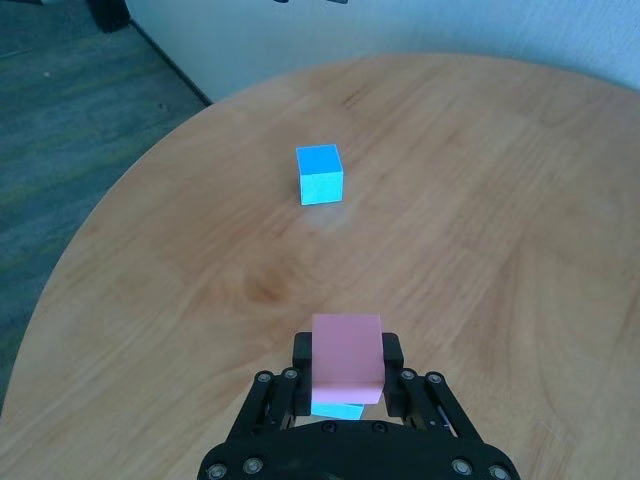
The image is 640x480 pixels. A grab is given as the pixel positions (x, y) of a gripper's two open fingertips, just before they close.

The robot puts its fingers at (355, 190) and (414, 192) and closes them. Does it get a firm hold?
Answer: No

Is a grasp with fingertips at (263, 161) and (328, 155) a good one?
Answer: No

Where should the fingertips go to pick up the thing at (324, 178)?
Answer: [[284, 186], [352, 179]]

